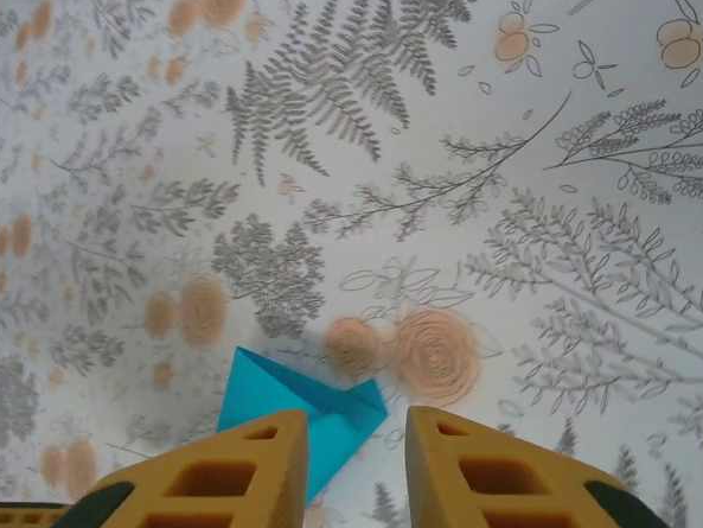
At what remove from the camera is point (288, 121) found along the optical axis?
0.25 m

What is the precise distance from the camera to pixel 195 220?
28.6 centimetres

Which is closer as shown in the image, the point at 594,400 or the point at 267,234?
the point at 594,400

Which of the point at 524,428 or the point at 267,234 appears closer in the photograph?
the point at 524,428

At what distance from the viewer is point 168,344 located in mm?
291

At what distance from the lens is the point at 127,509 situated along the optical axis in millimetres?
59

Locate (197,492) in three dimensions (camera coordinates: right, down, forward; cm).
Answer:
(-2.4, 3.6, 7.3)

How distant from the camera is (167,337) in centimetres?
29.2

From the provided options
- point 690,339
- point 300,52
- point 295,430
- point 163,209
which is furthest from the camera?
point 163,209

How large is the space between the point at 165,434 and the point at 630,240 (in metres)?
0.27

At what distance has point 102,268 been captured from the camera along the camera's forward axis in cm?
34.1

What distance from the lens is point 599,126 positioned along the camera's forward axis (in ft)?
0.54

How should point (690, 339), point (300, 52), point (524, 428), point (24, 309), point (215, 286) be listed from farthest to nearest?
1. point (24, 309)
2. point (215, 286)
3. point (300, 52)
4. point (524, 428)
5. point (690, 339)

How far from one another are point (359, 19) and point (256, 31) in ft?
0.24

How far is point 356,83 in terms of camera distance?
226 mm

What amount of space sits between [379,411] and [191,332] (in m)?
0.14

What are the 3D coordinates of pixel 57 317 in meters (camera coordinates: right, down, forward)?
(-0.236, 0.043, 0.373)

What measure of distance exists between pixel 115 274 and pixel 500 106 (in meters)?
0.28

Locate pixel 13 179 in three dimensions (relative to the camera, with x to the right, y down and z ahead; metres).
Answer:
(-0.322, -0.080, 0.443)

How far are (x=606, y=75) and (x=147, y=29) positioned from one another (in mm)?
309

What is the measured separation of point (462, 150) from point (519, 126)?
24 millimetres

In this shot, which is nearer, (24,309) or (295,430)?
(295,430)

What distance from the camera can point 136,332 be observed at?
1.020ft
